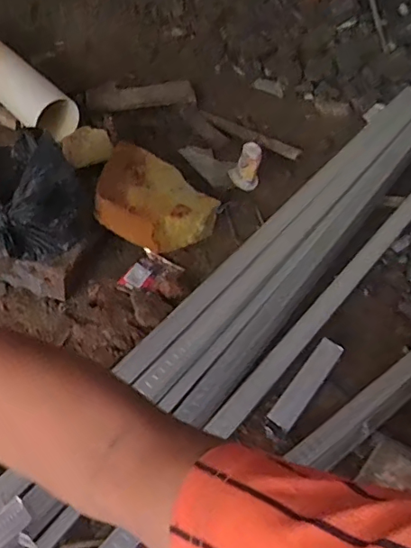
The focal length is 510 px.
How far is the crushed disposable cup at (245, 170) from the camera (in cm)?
113.3
